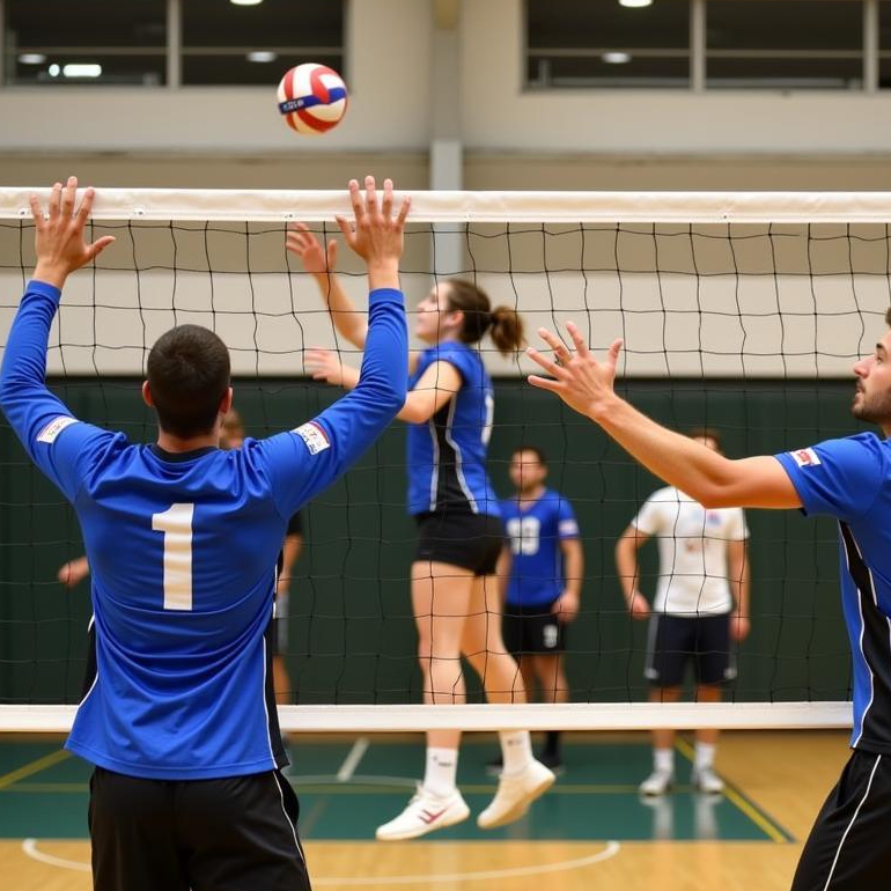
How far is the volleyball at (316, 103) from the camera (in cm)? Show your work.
Opposite edges: (311, 62), (311, 135)
Actual size ≈ 24.3 cm
Size in pixels = 135 - 62 = 73 px
Focal length ≈ 1490 px
Depth = focal length * actual size / size in pixels = 1490 * 24.3 / 73 = 496.0 cm
